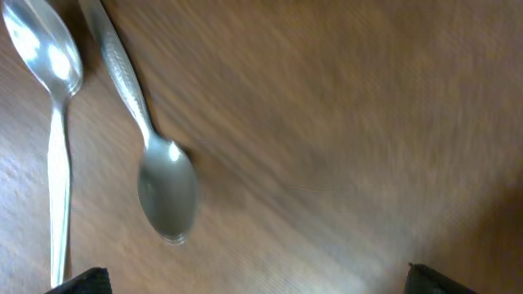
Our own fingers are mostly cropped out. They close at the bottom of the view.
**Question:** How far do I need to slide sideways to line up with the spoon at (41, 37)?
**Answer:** Something like 9 cm to the left.

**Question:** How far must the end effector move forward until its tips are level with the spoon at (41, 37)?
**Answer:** Looks like 6 cm.

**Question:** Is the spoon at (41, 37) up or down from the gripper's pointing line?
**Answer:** Shift up.

